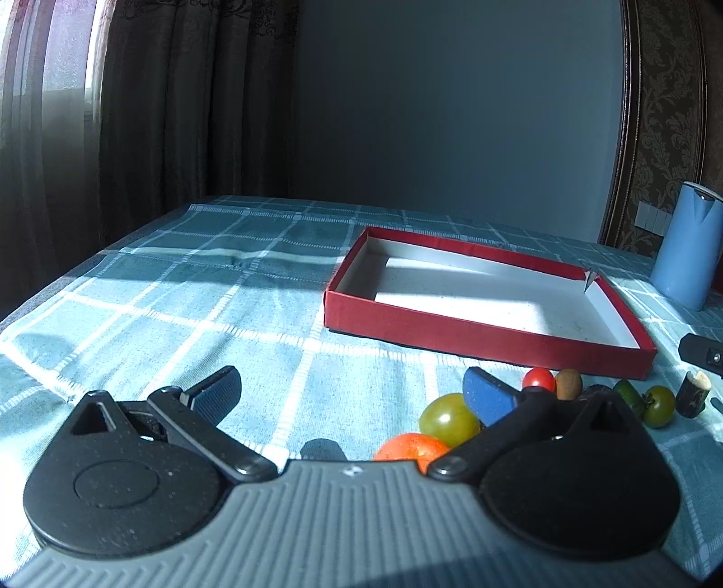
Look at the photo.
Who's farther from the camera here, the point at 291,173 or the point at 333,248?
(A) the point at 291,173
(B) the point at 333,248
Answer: A
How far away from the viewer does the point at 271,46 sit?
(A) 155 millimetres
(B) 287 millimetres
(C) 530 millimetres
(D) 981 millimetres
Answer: D
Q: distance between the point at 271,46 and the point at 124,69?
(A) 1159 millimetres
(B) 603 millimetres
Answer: B
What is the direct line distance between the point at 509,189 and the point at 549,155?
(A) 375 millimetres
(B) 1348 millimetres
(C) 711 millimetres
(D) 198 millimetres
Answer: D
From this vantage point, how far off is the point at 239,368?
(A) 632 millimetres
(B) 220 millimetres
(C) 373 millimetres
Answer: B
